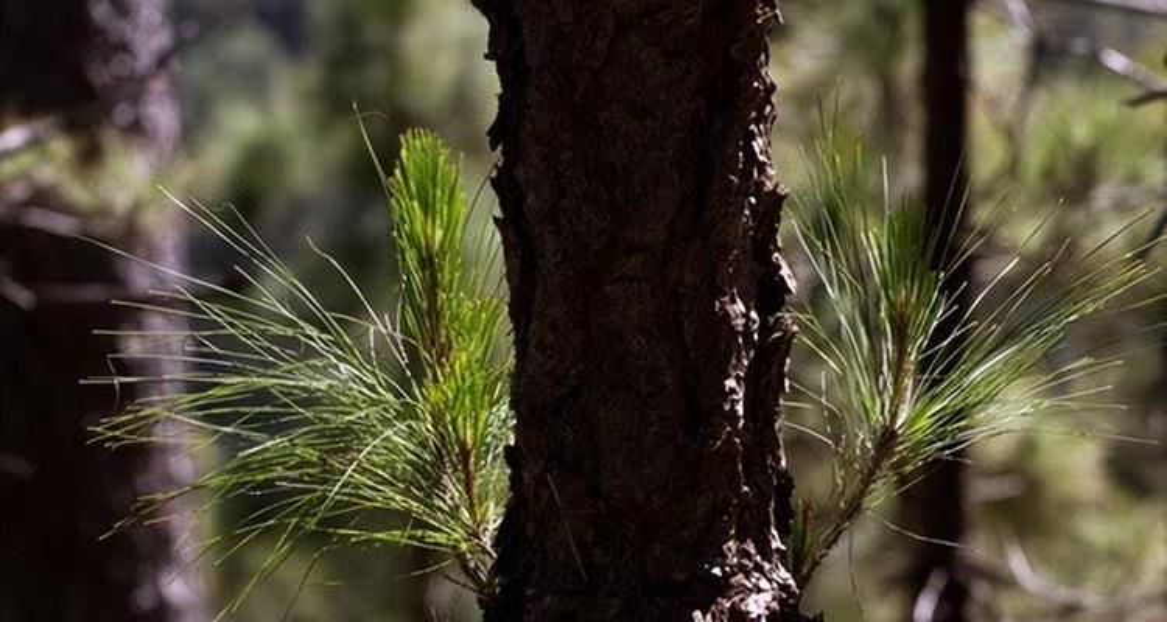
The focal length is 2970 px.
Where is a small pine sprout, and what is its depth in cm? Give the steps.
Position in the image: (346, 387)
Endpoints: (131, 518), (500, 290)
Size in the image = sqrt((500 - 131)^2 + (518 - 290)^2) = 434 px
Physical size ≈ 28.0 cm
Depth = focal length * physical size / size in the image = 2970 * 28.0 / 434 = 191.6 cm
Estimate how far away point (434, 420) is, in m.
1.896
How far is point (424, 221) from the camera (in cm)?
185.5
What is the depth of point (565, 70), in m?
1.774
